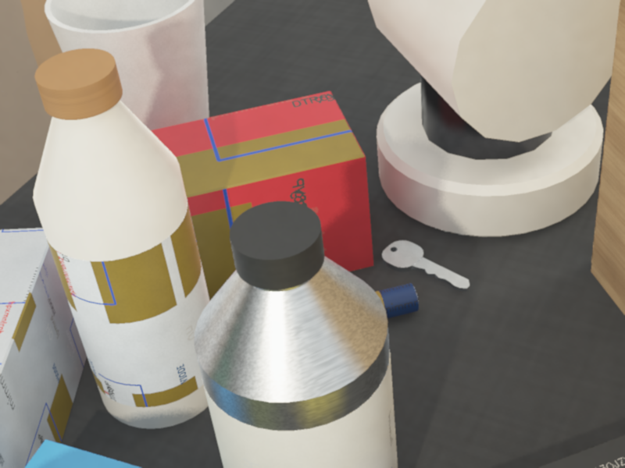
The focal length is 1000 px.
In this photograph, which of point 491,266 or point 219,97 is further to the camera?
point 219,97

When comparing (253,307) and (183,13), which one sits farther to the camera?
(183,13)

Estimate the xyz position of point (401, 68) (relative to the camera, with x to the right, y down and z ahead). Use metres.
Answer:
(0.061, -0.113, 0.683)

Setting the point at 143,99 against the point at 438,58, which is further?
the point at 143,99

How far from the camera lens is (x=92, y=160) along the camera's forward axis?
0.377 metres

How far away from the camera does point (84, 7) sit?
1.935ft

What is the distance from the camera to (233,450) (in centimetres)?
36.0

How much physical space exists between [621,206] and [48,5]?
324mm

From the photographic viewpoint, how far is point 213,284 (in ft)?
1.673

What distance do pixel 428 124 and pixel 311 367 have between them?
25.0cm

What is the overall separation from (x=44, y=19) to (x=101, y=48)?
58.0 cm

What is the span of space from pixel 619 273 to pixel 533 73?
0.105 metres

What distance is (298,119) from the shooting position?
51.4 centimetres

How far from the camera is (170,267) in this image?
41.0 centimetres

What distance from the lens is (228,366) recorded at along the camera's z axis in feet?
1.099

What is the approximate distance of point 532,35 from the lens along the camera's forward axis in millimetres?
471

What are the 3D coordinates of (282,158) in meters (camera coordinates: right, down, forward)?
(-0.015, -0.037, 0.489)
